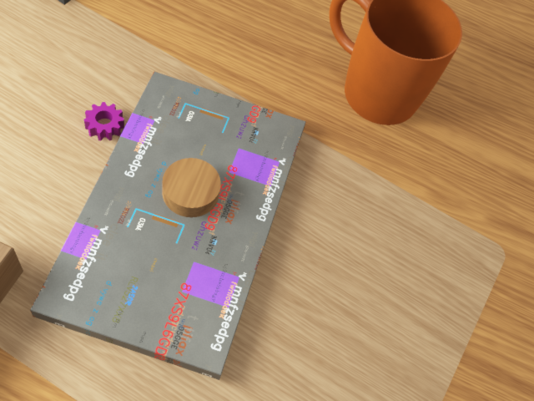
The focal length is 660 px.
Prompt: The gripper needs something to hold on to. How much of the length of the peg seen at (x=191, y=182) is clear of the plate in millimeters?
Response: 15

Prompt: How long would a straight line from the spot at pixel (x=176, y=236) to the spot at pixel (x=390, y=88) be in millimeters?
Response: 203

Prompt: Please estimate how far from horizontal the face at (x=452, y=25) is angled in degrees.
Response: 90

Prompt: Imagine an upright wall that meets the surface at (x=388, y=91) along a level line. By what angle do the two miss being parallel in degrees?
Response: 3

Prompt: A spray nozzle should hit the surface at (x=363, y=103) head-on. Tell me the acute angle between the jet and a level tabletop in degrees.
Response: 6

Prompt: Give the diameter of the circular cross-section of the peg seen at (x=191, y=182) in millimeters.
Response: 42

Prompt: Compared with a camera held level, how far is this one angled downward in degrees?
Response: 59

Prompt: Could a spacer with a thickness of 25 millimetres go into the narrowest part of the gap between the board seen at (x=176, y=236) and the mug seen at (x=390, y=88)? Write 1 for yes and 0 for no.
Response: 1

